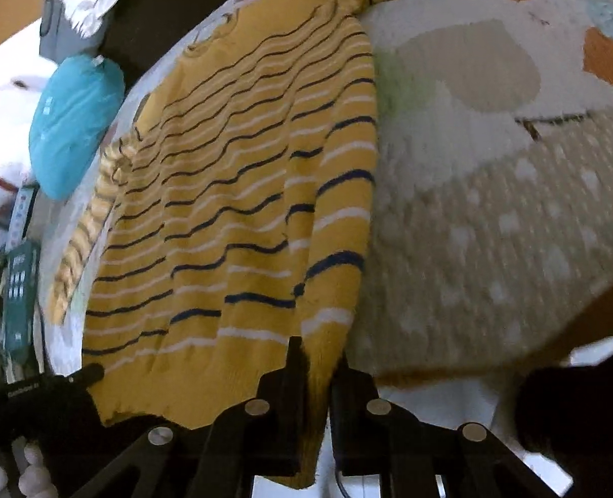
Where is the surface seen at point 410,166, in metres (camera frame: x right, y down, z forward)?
(0.069, -0.056, 0.196)

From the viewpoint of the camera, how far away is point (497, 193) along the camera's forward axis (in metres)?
0.16

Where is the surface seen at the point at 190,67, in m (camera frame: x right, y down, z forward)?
(-0.170, -0.268, 0.380)

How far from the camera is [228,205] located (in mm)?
239

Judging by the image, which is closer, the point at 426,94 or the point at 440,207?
the point at 440,207

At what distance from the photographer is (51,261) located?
24.48 inches

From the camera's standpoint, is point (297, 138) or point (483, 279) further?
point (297, 138)

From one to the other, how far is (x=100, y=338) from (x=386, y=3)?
19.07 inches

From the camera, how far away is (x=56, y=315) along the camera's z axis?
19.12 inches

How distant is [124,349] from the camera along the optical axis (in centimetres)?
25.1

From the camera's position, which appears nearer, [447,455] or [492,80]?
[447,455]

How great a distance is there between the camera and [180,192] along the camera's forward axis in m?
0.29

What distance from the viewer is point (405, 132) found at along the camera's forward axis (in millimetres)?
205

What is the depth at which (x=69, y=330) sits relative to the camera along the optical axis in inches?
17.51

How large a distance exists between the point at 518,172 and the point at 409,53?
15.1cm

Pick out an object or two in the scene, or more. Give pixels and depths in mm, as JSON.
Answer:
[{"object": "sweater", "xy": [241, 200], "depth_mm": 235}, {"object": "teal pouch", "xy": [73, 124], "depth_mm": 552}]

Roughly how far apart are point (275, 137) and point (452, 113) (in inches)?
5.40

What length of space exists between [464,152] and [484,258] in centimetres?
7.0
